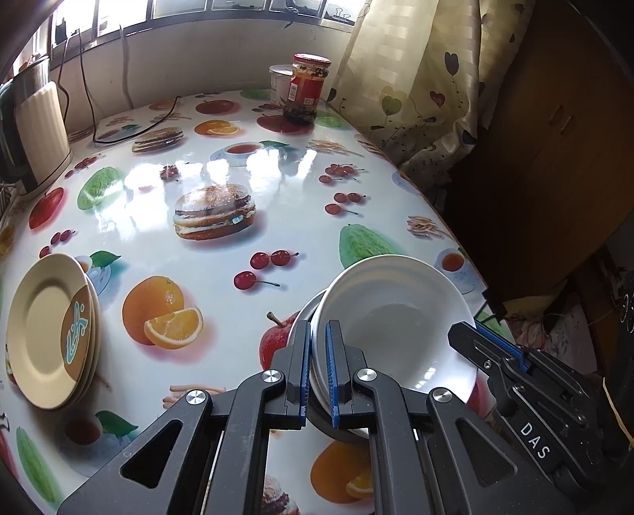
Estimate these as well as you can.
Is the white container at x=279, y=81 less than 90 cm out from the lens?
Yes.
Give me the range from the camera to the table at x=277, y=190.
Maybe 28.7 cm.
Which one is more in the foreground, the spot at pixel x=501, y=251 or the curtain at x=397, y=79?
Pretty sure it's the curtain at x=397, y=79.
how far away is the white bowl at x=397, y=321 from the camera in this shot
I'd say 15.4 cm.
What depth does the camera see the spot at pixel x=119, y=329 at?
Close to 15.7 cm.
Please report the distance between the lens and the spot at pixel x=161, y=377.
Somewhere near 15.1 cm.
